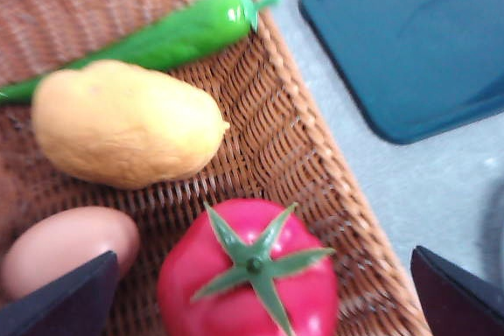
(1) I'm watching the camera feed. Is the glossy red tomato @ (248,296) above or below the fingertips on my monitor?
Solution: below
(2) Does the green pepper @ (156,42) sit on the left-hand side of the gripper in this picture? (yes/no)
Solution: yes
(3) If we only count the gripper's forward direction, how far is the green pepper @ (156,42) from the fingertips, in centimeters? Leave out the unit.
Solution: 14
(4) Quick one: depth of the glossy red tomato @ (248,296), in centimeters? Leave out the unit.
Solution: 15
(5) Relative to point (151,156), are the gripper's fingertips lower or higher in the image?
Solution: lower
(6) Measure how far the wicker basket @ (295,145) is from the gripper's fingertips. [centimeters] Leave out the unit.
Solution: 11
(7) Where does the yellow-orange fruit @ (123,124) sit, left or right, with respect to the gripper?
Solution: left
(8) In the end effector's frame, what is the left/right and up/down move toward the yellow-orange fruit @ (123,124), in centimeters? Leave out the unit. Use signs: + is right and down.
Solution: -7, -2
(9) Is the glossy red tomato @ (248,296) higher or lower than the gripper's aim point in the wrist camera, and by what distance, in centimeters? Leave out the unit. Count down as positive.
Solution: 3
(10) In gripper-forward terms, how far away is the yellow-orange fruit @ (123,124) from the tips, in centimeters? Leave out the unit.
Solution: 8
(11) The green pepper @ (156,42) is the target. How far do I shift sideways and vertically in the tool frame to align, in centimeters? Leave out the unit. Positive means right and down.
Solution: -7, -6
